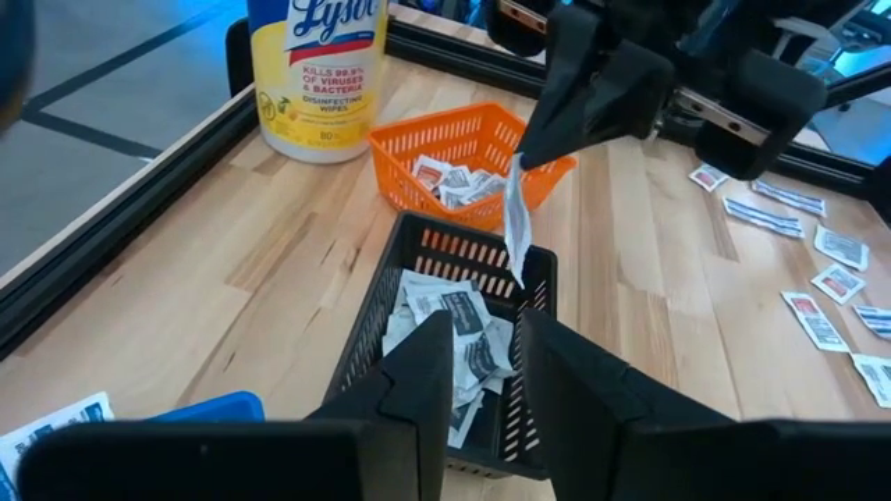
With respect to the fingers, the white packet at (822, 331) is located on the right.
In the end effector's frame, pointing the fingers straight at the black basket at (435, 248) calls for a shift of 0.021 m left and 0.052 m down.
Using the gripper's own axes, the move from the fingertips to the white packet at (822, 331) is 0.324 m right, 0.146 m down and 0.257 m forward.
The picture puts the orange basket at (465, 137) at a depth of 0.448 m.
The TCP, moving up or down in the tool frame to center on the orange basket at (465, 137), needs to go 0.012 m up.
